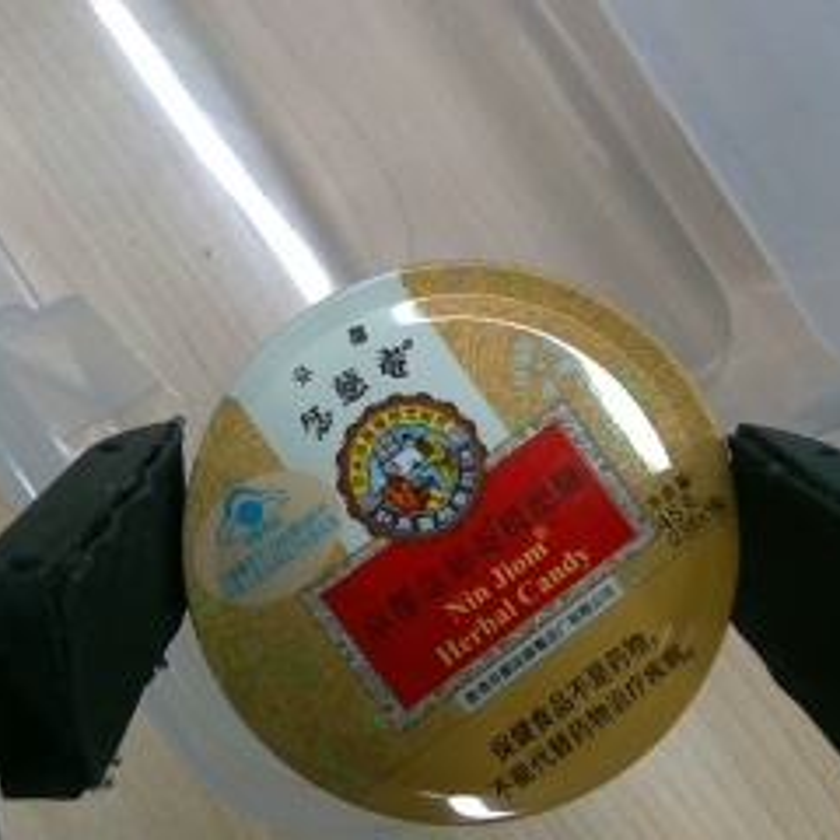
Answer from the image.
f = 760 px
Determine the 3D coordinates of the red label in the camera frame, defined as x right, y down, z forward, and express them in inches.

[0.2, 0.8, 3.3]

